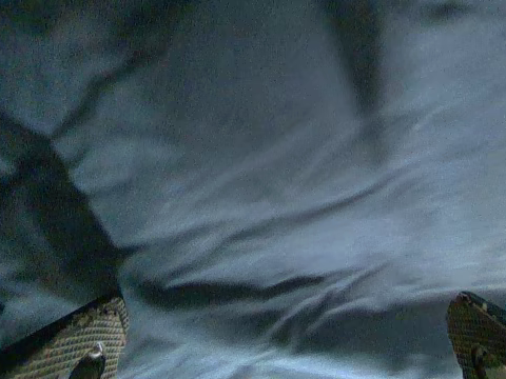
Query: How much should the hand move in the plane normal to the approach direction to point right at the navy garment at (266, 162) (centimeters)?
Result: Go 0.8cm to the left and 2.0cm up.
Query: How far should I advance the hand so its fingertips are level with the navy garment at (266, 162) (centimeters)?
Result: Looks like 6.1cm.
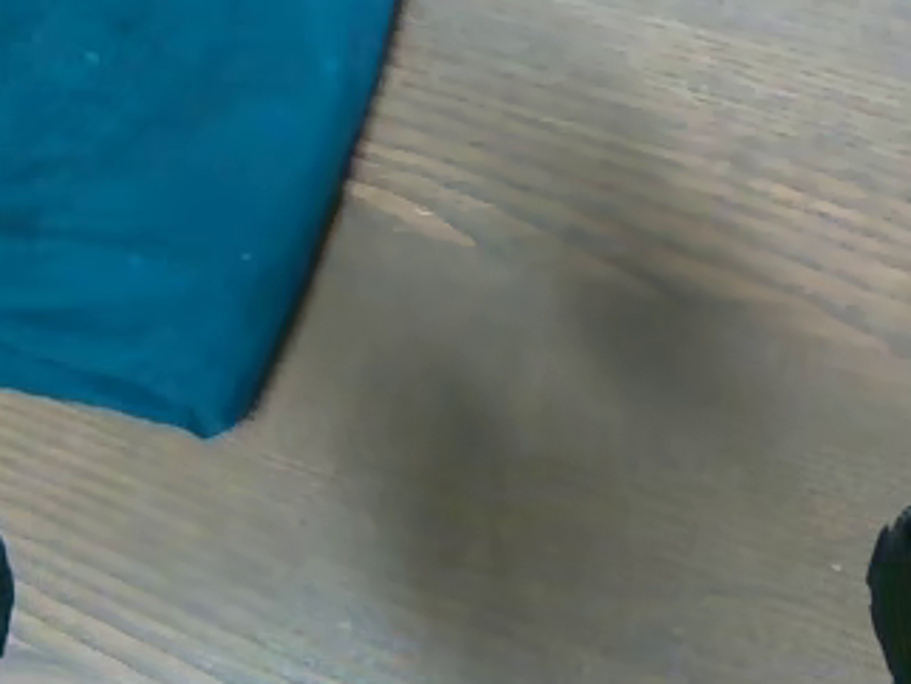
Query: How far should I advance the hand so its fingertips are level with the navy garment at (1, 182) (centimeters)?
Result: Looks like 23.9cm.
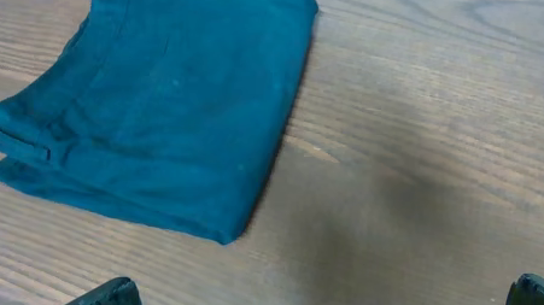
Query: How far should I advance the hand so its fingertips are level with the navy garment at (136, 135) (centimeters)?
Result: Looks like 23.9cm.
